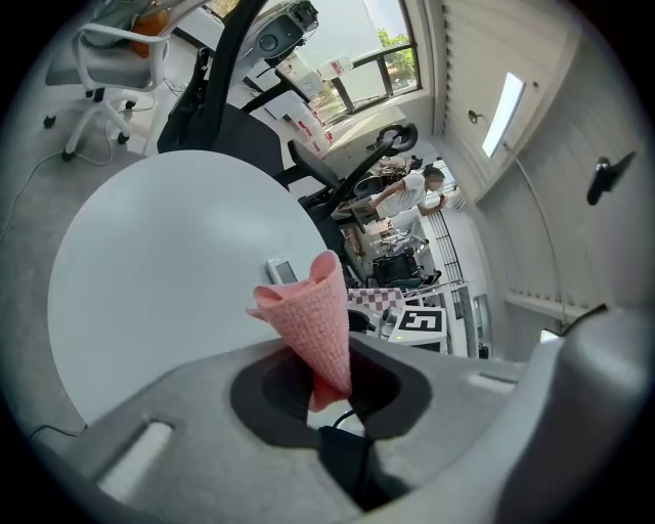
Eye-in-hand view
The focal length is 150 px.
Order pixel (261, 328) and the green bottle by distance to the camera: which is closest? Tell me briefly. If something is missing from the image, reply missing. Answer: missing
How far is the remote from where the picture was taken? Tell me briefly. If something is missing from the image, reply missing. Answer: It's 25.2 cm away.
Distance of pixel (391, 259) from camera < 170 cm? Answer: No
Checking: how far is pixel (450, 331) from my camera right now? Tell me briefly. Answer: Roughly 203.4 cm.
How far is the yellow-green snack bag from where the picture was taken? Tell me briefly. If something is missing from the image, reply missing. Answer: missing
